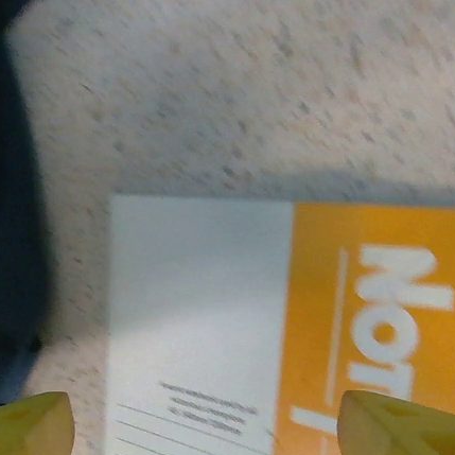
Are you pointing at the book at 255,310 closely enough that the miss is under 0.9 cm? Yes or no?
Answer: no
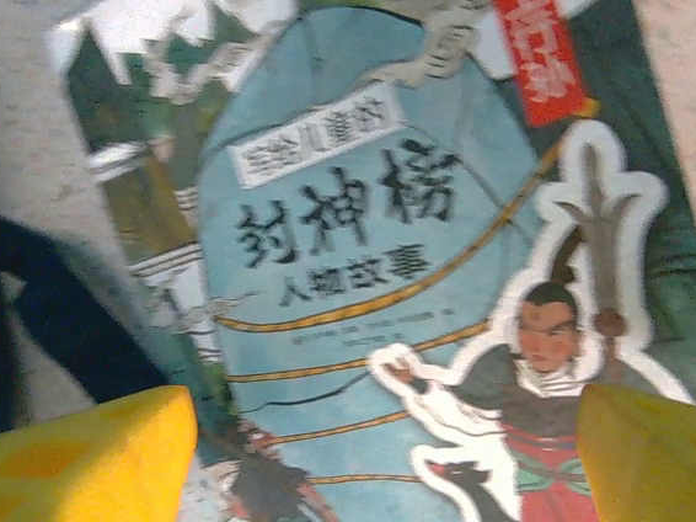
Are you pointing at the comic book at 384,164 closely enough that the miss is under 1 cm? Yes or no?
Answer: no
